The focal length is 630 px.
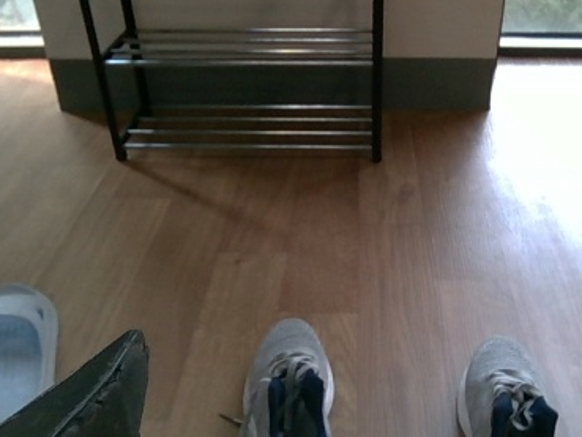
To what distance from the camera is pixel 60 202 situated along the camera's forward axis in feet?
3.665

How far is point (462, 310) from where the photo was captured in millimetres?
826

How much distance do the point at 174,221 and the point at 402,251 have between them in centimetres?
37.5

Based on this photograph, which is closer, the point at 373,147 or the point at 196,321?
the point at 196,321

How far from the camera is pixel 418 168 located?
1.152 metres

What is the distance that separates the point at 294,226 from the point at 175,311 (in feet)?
0.806

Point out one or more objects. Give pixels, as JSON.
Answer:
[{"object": "black shoe rack", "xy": [234, 2]}]

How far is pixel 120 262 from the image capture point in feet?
3.153

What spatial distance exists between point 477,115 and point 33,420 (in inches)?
52.98

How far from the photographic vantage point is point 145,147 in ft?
4.162

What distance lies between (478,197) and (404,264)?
0.771 feet

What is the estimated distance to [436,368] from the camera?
29.46 inches

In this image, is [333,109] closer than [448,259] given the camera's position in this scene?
No

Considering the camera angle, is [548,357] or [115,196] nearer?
[548,357]

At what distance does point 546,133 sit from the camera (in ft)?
4.073

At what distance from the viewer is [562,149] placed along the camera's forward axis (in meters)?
1.181

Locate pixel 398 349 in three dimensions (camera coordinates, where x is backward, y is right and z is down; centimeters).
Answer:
(-77.7, 13.4, 16.3)

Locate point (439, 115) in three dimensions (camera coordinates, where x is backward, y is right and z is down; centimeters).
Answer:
(-133.8, 32.2, -22.3)
